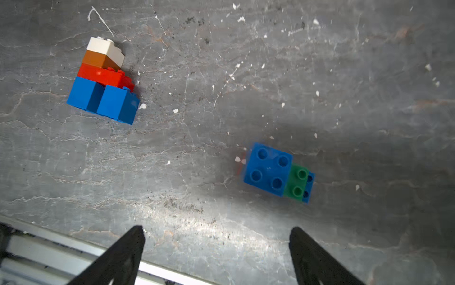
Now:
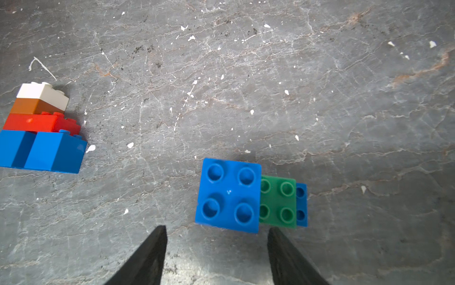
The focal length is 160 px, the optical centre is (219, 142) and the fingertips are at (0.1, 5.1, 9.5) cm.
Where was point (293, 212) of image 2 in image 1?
[302, 191]
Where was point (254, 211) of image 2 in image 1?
[284, 183]
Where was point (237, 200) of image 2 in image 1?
[274, 174]
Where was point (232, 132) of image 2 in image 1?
[262, 118]
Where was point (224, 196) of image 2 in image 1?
[265, 170]
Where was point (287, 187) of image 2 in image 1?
[302, 173]
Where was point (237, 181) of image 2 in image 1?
[276, 162]
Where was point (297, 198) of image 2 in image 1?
[307, 182]
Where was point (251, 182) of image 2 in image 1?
[285, 165]
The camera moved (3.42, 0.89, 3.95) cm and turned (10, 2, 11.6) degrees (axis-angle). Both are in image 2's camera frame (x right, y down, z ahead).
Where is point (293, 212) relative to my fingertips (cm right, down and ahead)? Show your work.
In image 1: (302, 191)
Lens distortion: small
Corrected for the turn = (302, 191) rotated by (-10, -2, -11.6) degrees = (311, 204)
Parallax in x = 311 - 293 = 18 px
Pixels from centre = 311 - 219 = 92 px
Depth = (focal length * move right - pixels from centre * move ahead) / parallax = (160 * 3.42 - 92 * 3.95) / 18 = (547.2 - 363.4) / 18 = 183.8 / 18 = 10.2 cm
Right of the camera ~ 4.8 cm
Down from the camera ~ 4.1 cm
Offset = (right, down, depth) - fingertips = (4.8, 4.1, 10.2) - (0.1, 5.1, 9.5) = (4.7, -1.0, 0.7) cm
If I closed now, would that point be between the fingertips? maybe
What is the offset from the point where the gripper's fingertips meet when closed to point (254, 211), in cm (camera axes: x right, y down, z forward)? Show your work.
In image 1: (284, 183)
Lens distortion: small
Corrected for the turn = (284, 183) rotated by (-10, -2, -11.6) degrees = (291, 199)
Parallax in x = 291 - 254 = 37 px
Pixels from centre = 291 - 219 = 72 px
Depth = (focal length * move right - pixels from centre * move ahead) / parallax = (160 * 3.42 - 72 * 3.95) / 37 = (547.2 - 284.4) / 37 = 262.8 / 37 = 7.1 cm
Right of the camera ~ 1.6 cm
Down from the camera ~ 2.8 cm
Offset = (right, down, depth) - fingertips = (1.6, 2.8, 7.1) - (0.1, 5.1, 9.5) = (1.5, -2.3, -2.4) cm
If I closed now, would that point be between the fingertips? no
